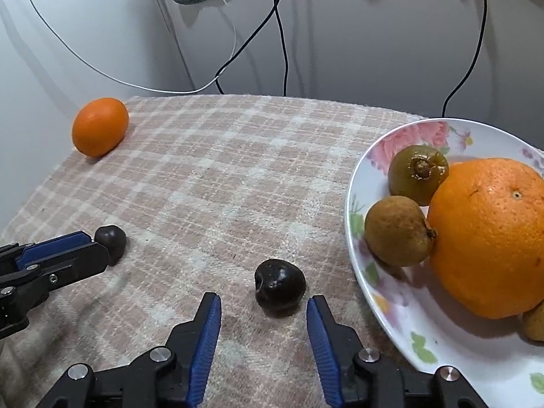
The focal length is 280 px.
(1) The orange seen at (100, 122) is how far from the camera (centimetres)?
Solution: 25.0 centimetres.
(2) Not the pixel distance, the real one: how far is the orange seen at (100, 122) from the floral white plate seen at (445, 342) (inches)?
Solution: 13.3 inches.
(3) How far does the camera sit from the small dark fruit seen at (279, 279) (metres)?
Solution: 0.125 metres.
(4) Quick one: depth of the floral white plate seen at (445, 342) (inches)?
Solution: 3.4 inches.
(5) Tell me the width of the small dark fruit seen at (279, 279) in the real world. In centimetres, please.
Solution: 2.3 centimetres.
